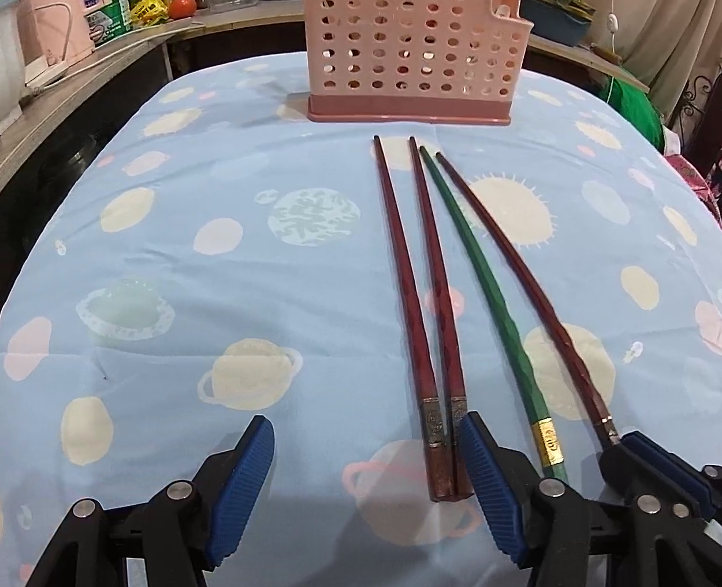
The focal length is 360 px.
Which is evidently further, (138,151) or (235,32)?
(235,32)

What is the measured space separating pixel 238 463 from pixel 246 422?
1.79 inches

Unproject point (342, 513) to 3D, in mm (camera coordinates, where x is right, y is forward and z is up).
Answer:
(-7, 109, -78)

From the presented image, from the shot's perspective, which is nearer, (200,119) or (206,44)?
(200,119)

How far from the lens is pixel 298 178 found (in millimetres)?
219

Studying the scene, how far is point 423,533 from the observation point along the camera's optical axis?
0.104 metres

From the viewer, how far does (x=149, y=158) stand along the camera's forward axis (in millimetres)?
246

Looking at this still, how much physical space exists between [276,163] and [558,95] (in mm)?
399

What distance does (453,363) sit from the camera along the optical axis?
0.467ft

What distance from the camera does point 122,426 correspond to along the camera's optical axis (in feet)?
0.400

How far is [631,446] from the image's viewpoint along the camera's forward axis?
0.353ft

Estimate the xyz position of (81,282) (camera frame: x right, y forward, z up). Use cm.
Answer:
(-17.1, 16.8, 1.1)

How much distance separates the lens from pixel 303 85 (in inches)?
12.79

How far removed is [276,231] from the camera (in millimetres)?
190

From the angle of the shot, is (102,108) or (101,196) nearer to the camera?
(101,196)

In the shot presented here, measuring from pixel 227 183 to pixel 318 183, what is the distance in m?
0.062

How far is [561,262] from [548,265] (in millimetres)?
11

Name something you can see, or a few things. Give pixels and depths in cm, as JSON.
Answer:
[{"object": "pink perforated utensil basket", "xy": [410, 47], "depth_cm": 22.2}, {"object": "green chopstick", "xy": [500, 307], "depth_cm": 15.9}, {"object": "blue planet-print tablecloth", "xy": [189, 354], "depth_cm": 14.5}]
